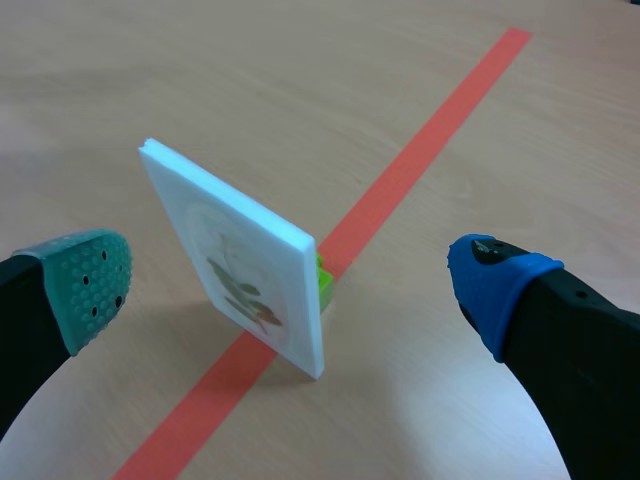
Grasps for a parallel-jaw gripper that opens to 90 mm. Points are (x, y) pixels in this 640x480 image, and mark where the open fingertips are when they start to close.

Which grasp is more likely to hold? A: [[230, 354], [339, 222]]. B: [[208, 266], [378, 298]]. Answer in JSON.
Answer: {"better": "A", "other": "finger_hits_object"}

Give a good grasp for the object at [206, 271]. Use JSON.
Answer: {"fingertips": [[148, 209], [349, 310]]}

